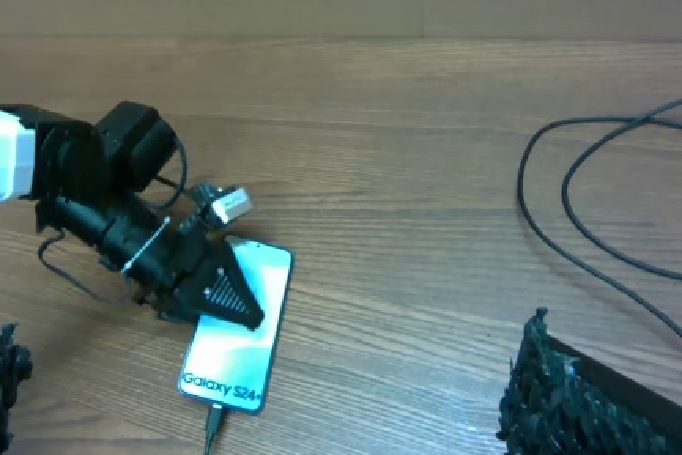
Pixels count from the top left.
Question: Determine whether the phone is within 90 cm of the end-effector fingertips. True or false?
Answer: true

